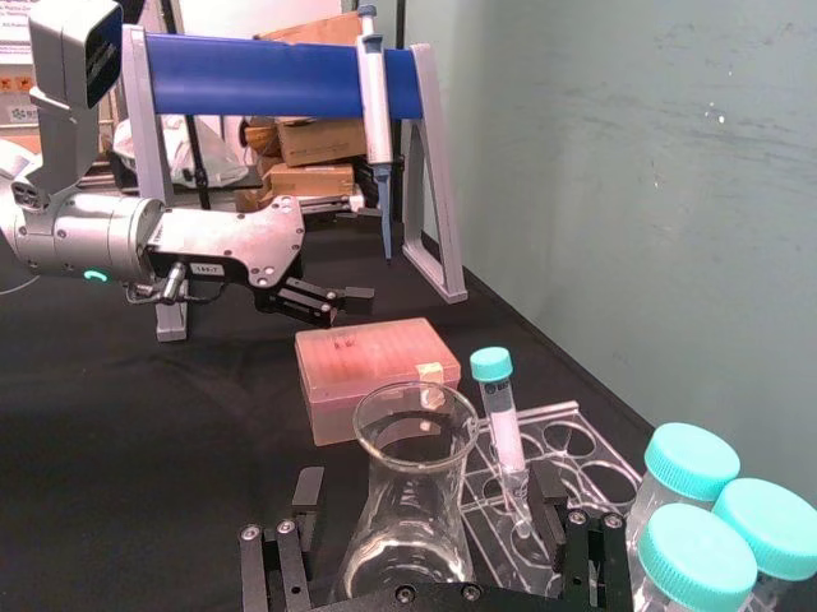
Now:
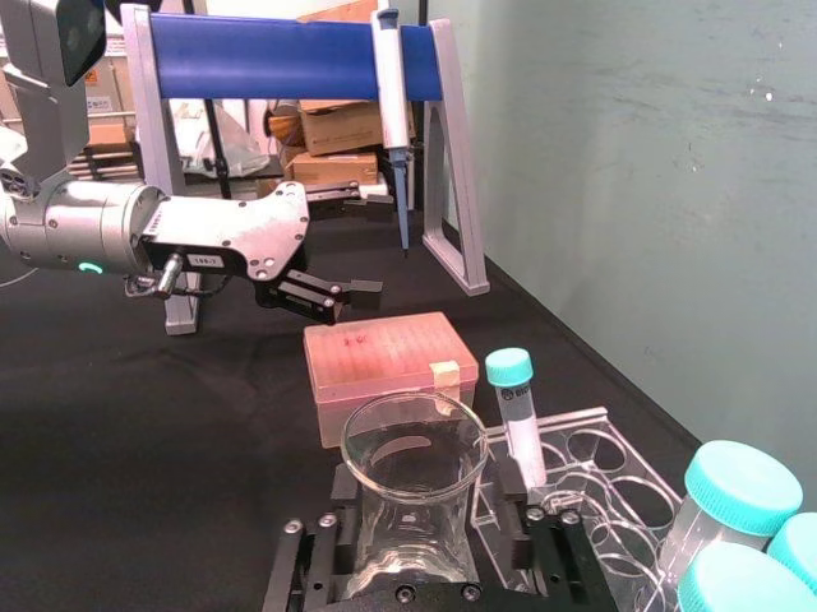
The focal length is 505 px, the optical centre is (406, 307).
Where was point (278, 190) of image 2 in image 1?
[275, 203]
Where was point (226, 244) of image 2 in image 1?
[228, 253]
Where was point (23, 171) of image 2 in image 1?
[36, 184]
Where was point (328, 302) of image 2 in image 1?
[325, 307]
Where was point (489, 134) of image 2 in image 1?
[464, 148]
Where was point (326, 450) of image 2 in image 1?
[317, 448]
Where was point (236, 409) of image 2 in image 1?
[230, 411]
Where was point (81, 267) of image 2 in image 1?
[86, 275]
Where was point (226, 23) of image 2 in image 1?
[218, 44]
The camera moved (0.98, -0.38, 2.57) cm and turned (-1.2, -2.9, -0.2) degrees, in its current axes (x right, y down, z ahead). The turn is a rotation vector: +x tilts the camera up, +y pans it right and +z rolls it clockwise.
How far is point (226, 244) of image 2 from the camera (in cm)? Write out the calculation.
Same point in image 1: (228, 253)
Lens distortion: small
Without the rotation = (228, 253) rotated by (1.2, 2.9, 0.2) degrees = (256, 243)
Parallax in x = 256 − 226 = 30 px
Pixels from centre = 256 − 406 = -150 px
Depth = (focal length × move right − pixels from centre × move ahead) / parallax = (505 × 0.98 − (-150) × 2.57) / 30 = (494.9 − (-385.5)) / 30 = 880.4 / 30 = 29.3 cm
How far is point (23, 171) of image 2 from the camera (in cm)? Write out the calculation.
Same point in image 1: (36, 184)
Lens distortion: small
Without the rotation = (36, 184) rotated by (1.2, 2.9, 0.2) degrees = (73, 176)
Parallax in x = 73 − 23 = 50 px
Pixels from centre = 73 − 406 = -333 px
Depth = (focal length × move right − pixels from centre × move ahead) / parallax = (505 × 0.98 − (-333) × 2.57) / 50 = (494.9 − (-855.81)) / 50 = 1350.71 / 50 = 27.0 cm
